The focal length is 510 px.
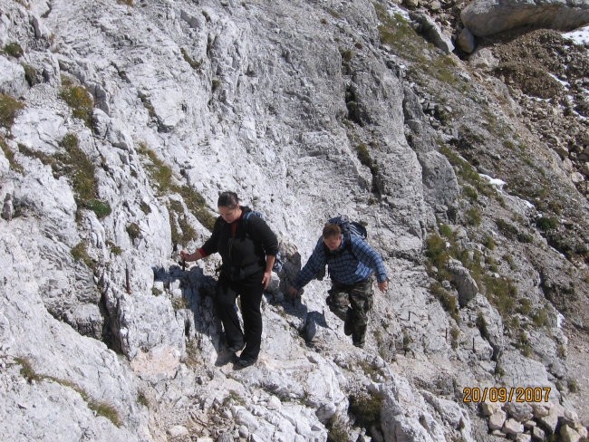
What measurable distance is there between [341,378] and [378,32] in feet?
65.2

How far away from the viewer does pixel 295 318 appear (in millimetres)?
10508

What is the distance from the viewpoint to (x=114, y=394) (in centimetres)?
660

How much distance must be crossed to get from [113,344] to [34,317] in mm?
1325

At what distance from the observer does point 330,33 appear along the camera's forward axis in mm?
19922

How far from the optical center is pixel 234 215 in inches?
317

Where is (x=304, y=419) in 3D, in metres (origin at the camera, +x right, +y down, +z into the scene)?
(0.17, 3.19, 8.18)

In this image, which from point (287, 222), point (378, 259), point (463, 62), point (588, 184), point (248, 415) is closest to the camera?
point (248, 415)

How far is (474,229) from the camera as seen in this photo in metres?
19.0

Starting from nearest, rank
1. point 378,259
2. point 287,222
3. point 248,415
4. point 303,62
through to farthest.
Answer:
point 248,415
point 378,259
point 287,222
point 303,62

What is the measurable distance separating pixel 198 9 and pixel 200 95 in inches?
145

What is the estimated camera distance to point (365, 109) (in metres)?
18.5

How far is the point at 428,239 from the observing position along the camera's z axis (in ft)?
55.0

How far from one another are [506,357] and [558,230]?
8057 millimetres

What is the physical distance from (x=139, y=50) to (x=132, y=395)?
935cm

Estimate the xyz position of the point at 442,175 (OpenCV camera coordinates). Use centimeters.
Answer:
(549, -170, 1889)

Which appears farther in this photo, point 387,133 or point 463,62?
point 463,62

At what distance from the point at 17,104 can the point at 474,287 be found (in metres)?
13.4

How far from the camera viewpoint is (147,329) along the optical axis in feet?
25.2

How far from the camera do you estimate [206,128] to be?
520 inches

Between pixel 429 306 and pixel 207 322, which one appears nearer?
pixel 207 322

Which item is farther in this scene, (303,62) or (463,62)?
(463,62)

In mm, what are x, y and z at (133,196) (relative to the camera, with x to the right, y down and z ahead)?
(-2855, -426, 9047)
